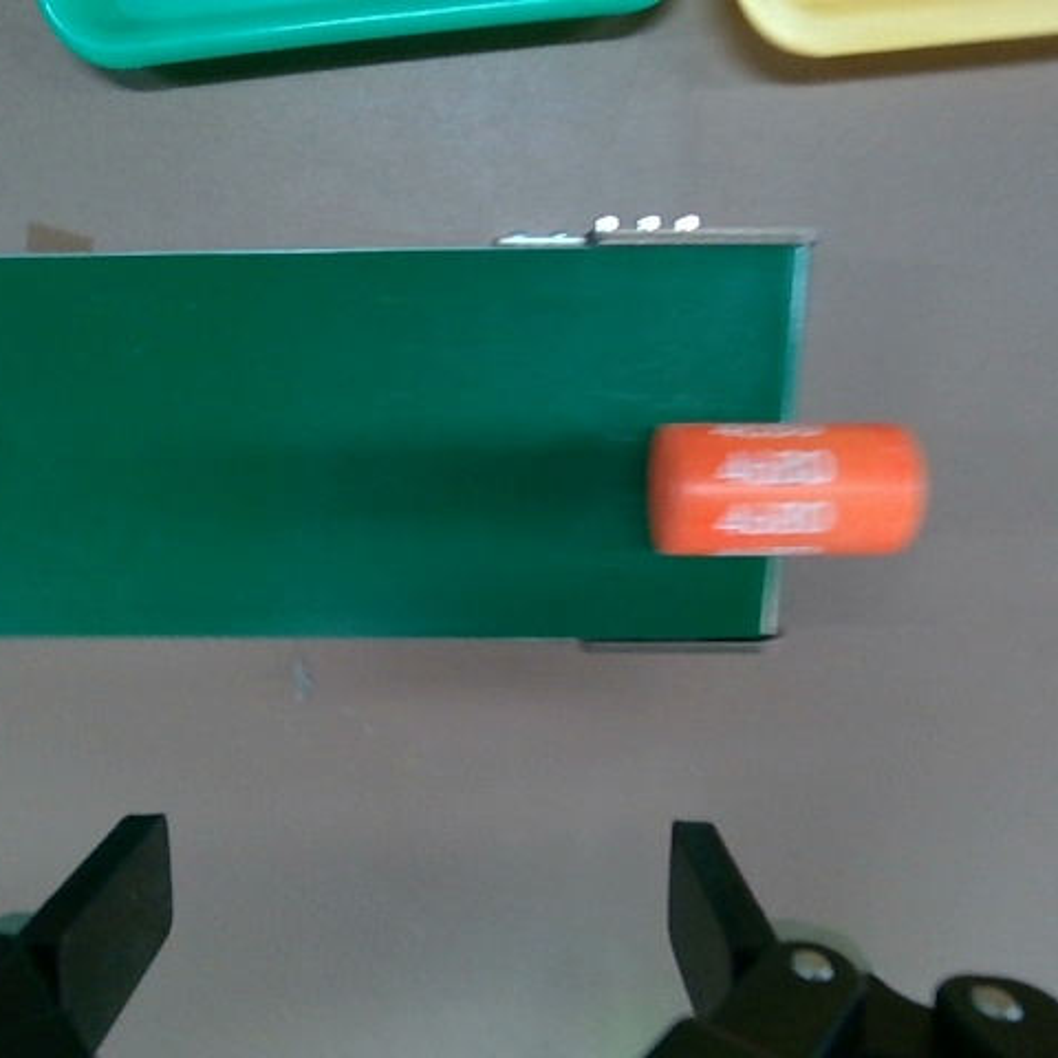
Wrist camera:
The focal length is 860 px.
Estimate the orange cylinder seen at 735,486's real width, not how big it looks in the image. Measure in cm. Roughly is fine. Measured across, the orange cylinder seen at 735,486 comes to 4 centimetres.
